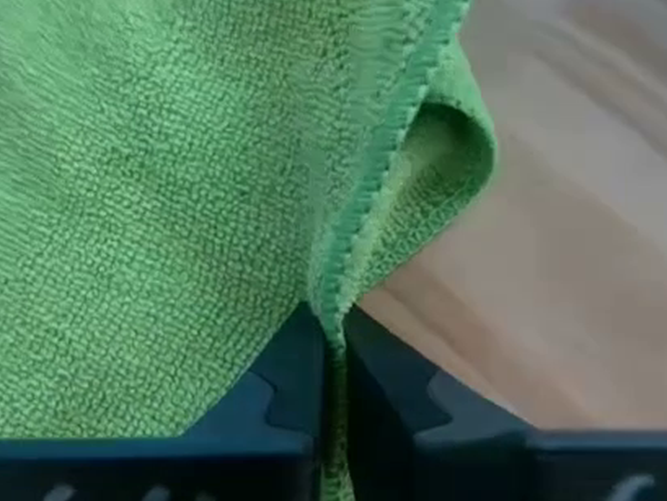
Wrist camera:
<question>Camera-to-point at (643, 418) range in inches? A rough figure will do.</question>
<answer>4 inches</answer>
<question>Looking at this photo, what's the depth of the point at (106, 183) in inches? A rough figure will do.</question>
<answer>4 inches</answer>
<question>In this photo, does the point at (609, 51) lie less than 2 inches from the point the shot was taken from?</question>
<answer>no</answer>
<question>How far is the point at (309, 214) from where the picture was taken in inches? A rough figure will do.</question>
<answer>4 inches</answer>
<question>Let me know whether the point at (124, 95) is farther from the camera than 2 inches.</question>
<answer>yes</answer>
